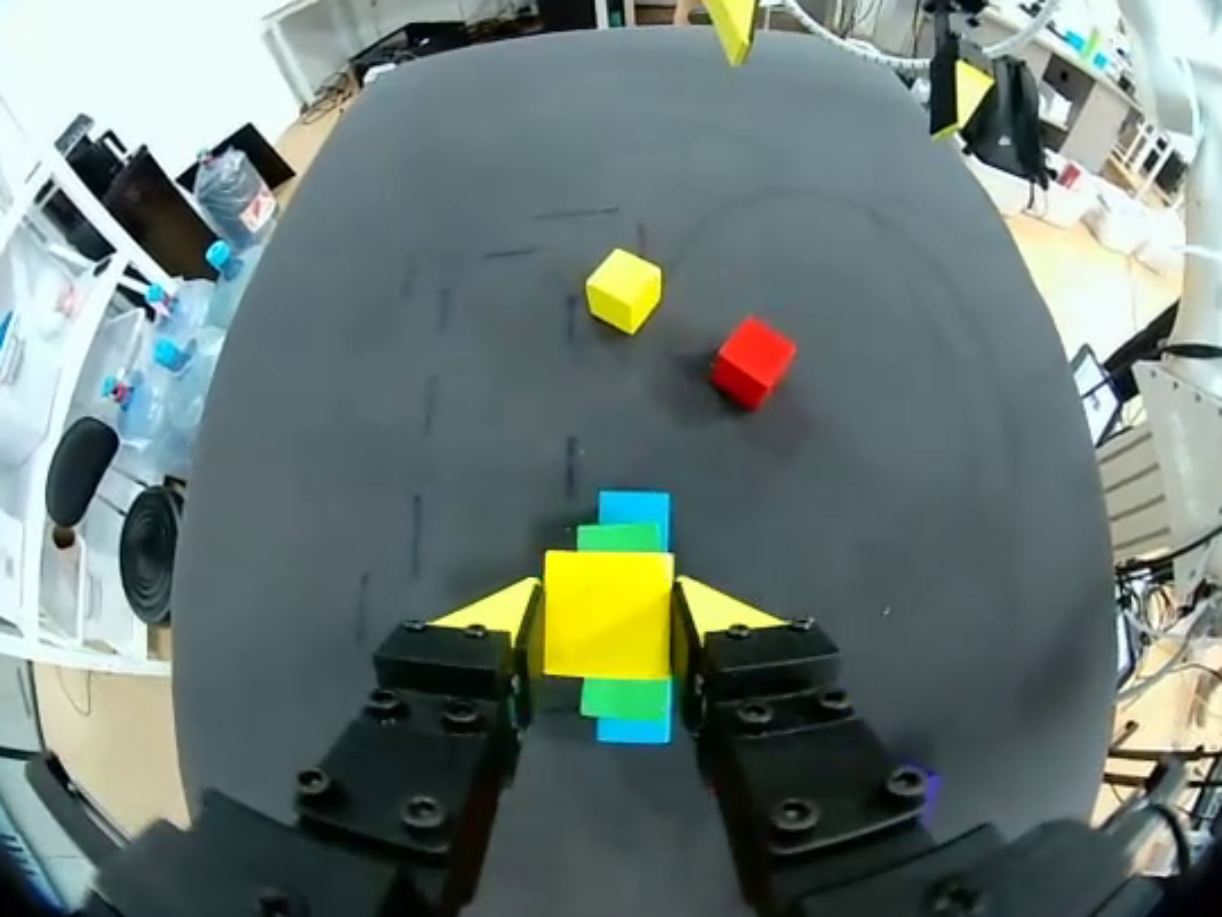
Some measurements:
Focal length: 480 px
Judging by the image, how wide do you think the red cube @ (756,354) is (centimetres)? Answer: Roughly 3.3 centimetres.
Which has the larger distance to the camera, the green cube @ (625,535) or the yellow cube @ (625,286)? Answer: The yellow cube.
